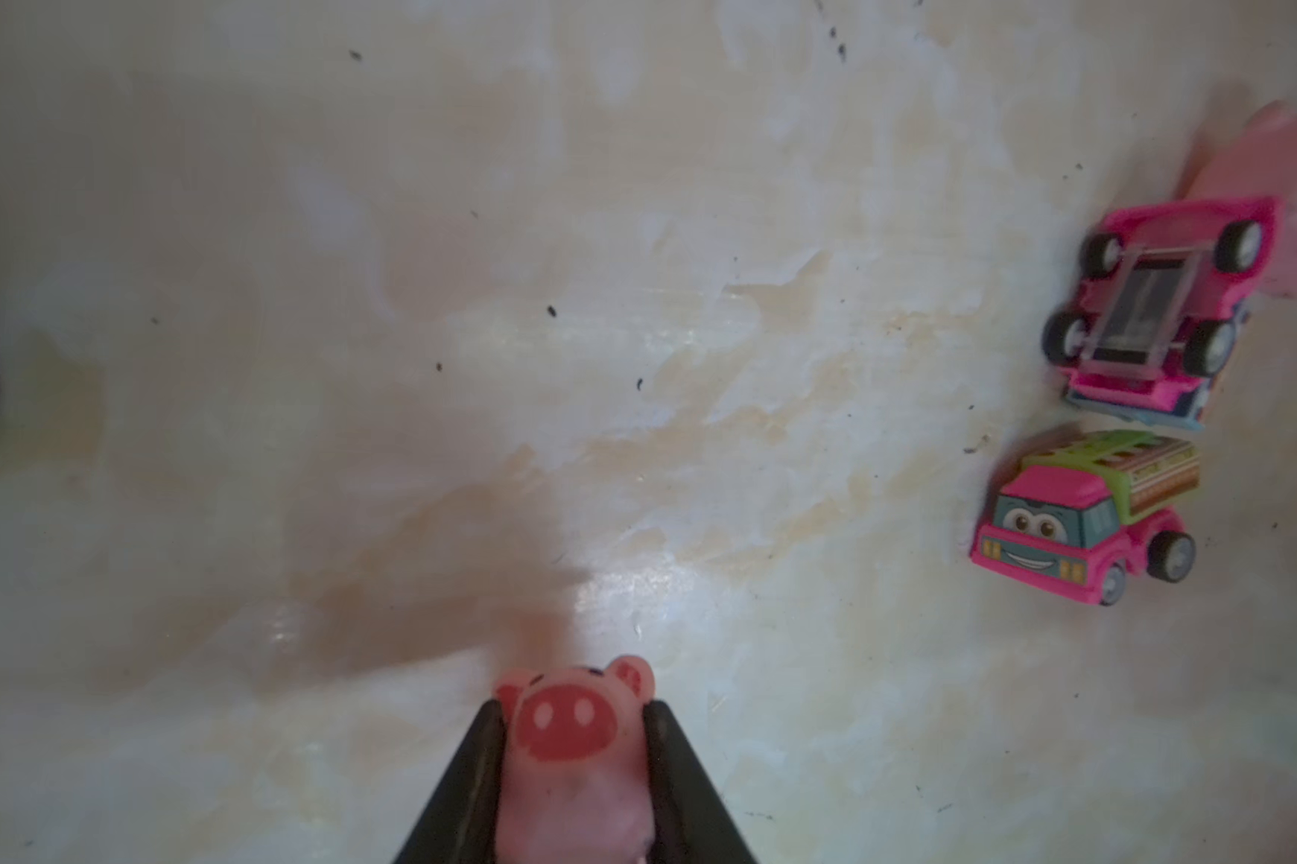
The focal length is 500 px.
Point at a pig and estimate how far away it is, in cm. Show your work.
Location: (573, 811)
Endpoints: (502, 775), (647, 774)
Size in the image = sqrt((647 - 502)^2 + (775 - 774)^2) = 145 px
True size: about 2.2 cm
Depth = focal length * true size / size in the image = 500 * 2.2 / 145 = 7.6 cm
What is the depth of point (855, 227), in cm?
11.7
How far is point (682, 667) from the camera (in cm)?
13.0
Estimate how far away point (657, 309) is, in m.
0.107
